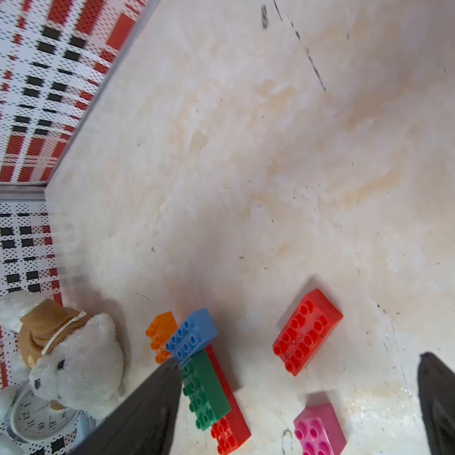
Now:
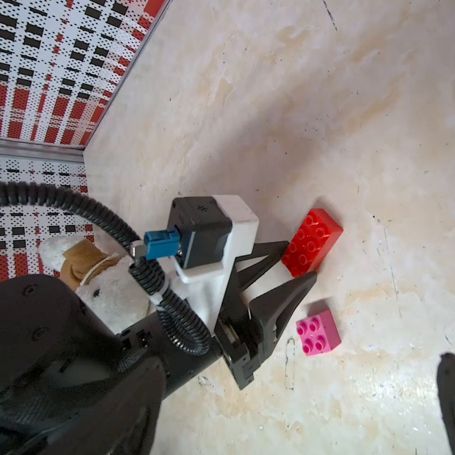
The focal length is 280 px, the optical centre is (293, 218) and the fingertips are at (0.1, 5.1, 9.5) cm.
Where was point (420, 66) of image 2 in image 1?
[425, 142]
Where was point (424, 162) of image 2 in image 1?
[436, 252]
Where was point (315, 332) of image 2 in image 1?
[317, 438]
